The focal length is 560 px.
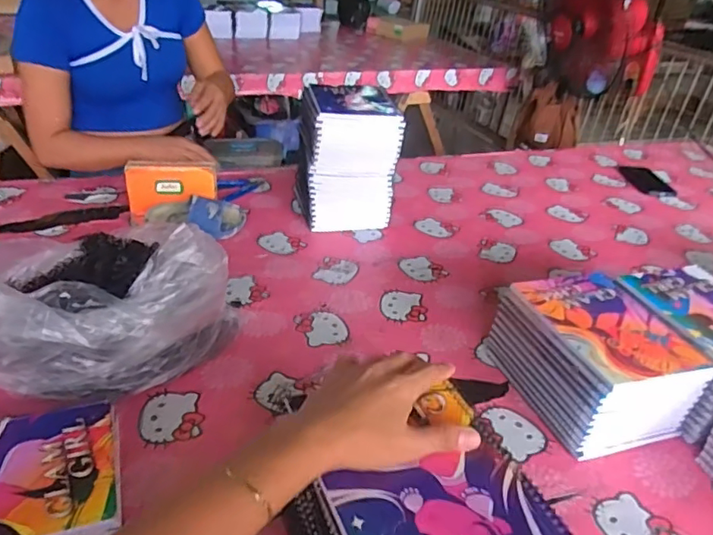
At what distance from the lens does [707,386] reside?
67.5 centimetres

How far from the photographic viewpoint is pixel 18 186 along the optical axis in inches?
45.71

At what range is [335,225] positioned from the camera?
110.1 centimetres

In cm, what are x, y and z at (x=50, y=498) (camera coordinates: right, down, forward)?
(-27.2, 20.5, 48.2)

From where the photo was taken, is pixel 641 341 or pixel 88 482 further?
pixel 641 341

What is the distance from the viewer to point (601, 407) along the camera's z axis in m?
0.622

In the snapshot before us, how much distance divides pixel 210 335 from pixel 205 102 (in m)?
0.583

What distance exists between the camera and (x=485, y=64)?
275.8cm

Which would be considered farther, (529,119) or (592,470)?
(529,119)

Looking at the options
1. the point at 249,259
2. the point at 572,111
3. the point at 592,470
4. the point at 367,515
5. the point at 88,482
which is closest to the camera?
the point at 367,515

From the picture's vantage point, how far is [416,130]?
2.784m

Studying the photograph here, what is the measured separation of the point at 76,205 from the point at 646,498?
1.081 metres

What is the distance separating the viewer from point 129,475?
58.4 cm

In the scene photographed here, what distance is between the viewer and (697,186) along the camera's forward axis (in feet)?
4.987

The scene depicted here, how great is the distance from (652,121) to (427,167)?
116.7 cm

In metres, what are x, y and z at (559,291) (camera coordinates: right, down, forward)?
(0.268, 0.032, 0.758)

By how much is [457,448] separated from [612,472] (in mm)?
323

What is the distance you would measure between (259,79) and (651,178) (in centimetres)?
149.5

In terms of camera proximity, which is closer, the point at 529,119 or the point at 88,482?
the point at 88,482

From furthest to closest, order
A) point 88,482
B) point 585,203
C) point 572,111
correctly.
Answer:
point 572,111 > point 585,203 > point 88,482

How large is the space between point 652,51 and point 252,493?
2.195 meters

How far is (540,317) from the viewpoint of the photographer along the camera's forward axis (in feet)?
2.327

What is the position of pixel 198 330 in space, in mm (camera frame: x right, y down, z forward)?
(-202, 80, 702)
